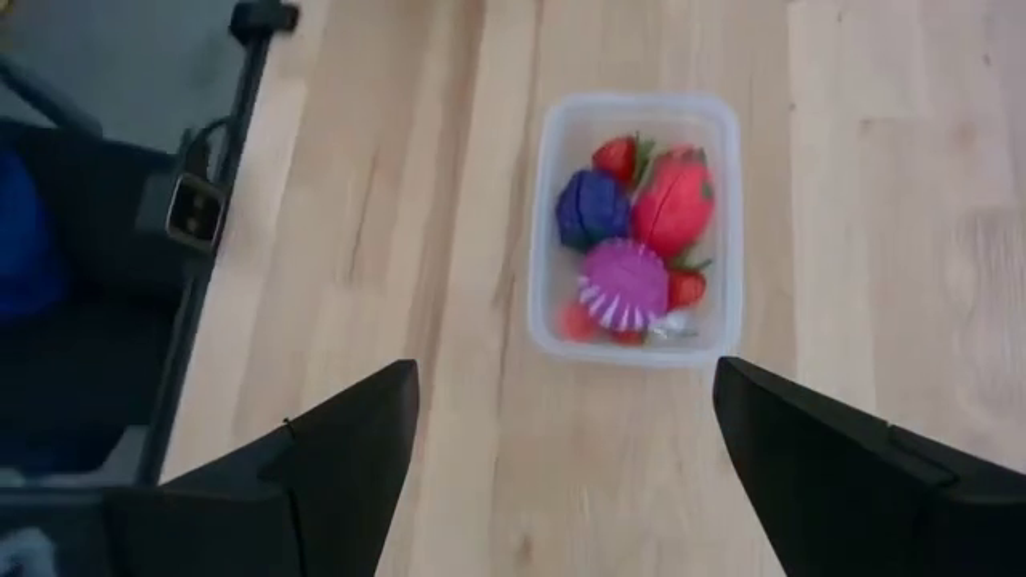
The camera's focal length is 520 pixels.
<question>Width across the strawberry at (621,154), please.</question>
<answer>Probably around 3.2 cm.</answer>
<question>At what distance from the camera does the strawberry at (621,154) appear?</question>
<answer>Looks like 34.8 cm.</answer>
